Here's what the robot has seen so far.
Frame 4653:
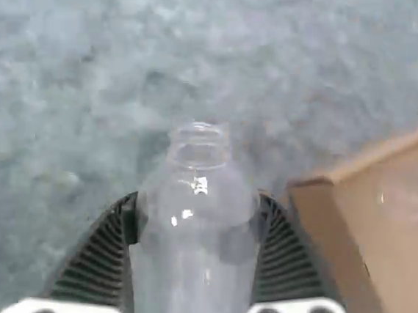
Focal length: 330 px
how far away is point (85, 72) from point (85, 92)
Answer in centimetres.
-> 1.4 cm
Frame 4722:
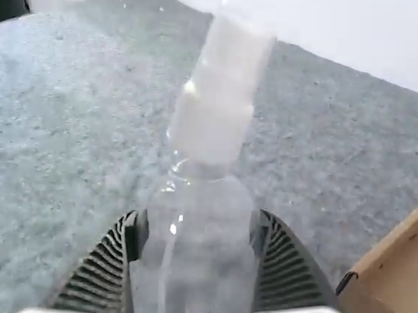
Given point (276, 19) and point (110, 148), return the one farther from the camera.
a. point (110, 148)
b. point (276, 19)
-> b
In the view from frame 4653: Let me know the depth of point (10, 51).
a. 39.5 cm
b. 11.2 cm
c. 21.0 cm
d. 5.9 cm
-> c
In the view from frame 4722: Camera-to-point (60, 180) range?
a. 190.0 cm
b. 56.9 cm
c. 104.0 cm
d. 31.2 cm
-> d
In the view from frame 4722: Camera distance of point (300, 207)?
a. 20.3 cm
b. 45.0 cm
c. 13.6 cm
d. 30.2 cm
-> d
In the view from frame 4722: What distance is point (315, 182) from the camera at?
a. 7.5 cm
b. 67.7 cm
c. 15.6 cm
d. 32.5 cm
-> d
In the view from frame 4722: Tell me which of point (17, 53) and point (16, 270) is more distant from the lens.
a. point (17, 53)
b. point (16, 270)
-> a
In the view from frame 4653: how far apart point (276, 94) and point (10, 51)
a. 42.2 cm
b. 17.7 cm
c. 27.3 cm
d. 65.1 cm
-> b
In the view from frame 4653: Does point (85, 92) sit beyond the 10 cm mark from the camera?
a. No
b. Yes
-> b
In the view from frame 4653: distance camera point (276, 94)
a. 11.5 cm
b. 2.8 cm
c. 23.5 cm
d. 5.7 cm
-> c
